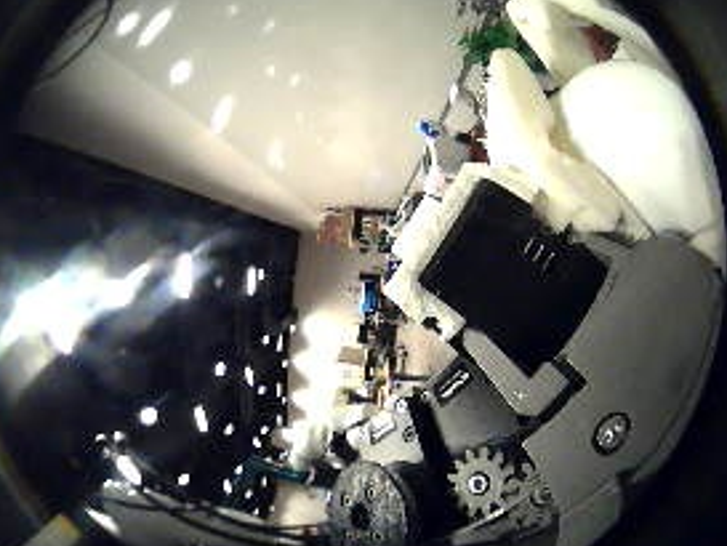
| farther from camera (pixel x=222, y=267 vs pixel x=278, y=86) | Pixel x=222, y=267. |
| range offset pixel x=238, y=254 behind pixel x=262, y=166 | 7ft. |
| pixel x=214, y=214 z-depth | 10ft. |
| distance from camera to pixel x=288, y=347 | 19ft. |
| pixel x=347, y=347 z distance from camera | 18ft. |
| pixel x=214, y=214–pixel x=262, y=166 distance | 8ft. |
